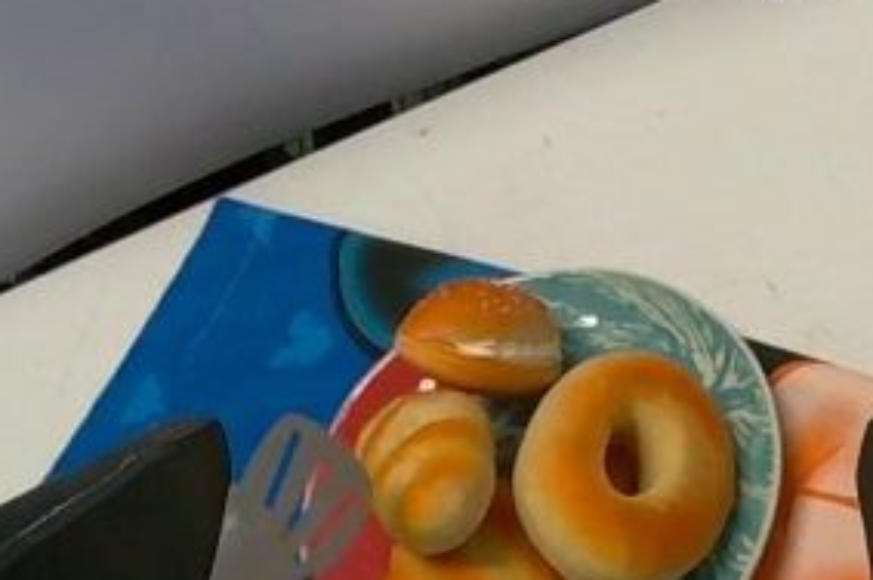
- Is a rightward move in the image the correct choice for getting from the doughnut to the round bun?
- No.
- Someone meant to say 'the right one' of the doughnut and the striped roll, as the camera sees them, but said 'the left one' by mistake. Which did they intend, the striped roll or the doughnut?
- The doughnut.
- To centre the red-rimmed plate at (751, 455), which direction would be productive to pan, right or left?
- Right.
